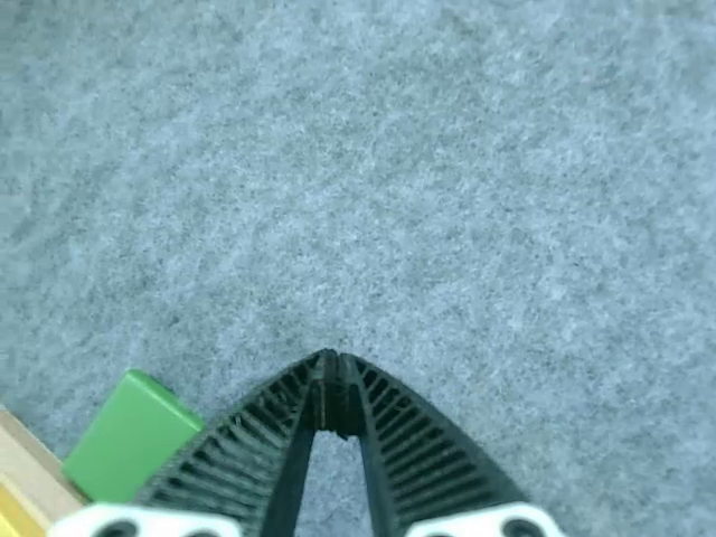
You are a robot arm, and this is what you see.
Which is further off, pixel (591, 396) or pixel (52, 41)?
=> pixel (52, 41)
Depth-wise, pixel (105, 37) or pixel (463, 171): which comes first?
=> pixel (463, 171)
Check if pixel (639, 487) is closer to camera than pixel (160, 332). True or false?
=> true
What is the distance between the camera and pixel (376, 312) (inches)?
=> around 5.9 inches
